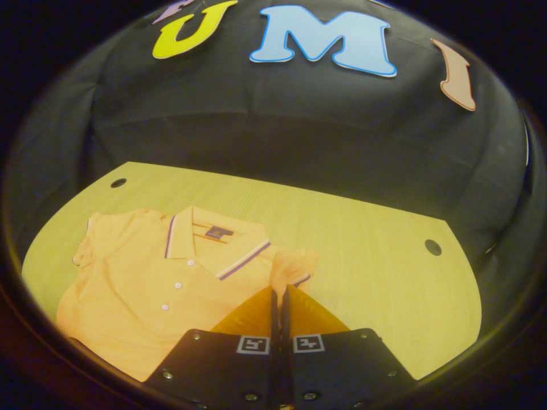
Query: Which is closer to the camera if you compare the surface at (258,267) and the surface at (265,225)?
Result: The surface at (258,267)
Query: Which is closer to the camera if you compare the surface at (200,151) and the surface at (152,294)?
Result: The surface at (152,294)
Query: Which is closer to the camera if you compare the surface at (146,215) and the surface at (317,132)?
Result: The surface at (146,215)
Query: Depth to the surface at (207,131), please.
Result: Around 45.3 centimeters
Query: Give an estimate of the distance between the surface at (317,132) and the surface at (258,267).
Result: Around 35.5 centimeters
